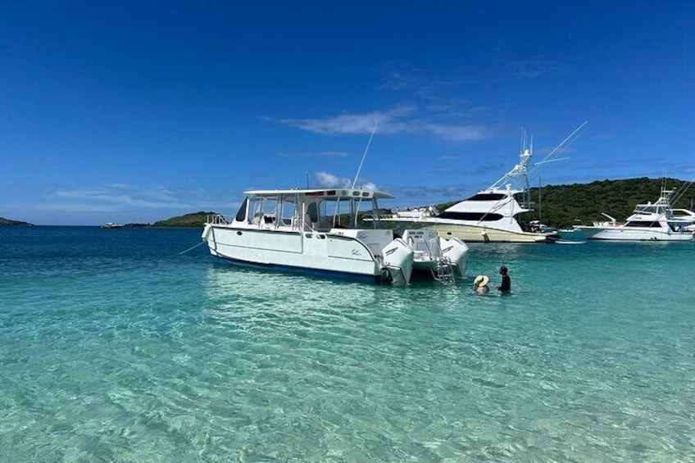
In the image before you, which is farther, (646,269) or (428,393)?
(646,269)

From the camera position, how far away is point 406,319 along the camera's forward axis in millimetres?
12211

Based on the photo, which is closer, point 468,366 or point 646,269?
point 468,366

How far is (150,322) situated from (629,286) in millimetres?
18733

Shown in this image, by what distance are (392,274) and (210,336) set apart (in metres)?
9.25

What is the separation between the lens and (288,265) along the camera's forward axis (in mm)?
21844

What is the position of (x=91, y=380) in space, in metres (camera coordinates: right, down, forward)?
(-4.12, 2.40, 7.41)

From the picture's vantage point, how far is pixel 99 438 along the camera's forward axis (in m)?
5.50

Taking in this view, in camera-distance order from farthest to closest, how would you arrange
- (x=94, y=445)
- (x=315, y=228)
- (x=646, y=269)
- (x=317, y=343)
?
(x=646, y=269)
(x=315, y=228)
(x=317, y=343)
(x=94, y=445)

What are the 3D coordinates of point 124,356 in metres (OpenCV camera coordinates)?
(-4.21, 2.37, 8.73)

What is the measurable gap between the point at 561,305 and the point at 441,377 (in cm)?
891

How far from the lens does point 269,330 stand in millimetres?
10867

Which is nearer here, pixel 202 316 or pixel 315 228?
pixel 202 316

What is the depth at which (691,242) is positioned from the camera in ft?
208

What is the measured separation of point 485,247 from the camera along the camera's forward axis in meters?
49.0

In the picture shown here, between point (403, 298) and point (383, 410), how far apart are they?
9227 millimetres

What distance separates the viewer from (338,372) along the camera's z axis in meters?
7.86

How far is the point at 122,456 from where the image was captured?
5102 millimetres

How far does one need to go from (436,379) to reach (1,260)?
3517cm

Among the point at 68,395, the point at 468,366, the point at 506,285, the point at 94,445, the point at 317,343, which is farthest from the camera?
the point at 506,285

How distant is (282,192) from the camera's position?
21859mm

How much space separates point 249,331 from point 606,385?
23.9 ft

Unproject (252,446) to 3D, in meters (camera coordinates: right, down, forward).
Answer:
(-1.10, 2.48, 5.33)
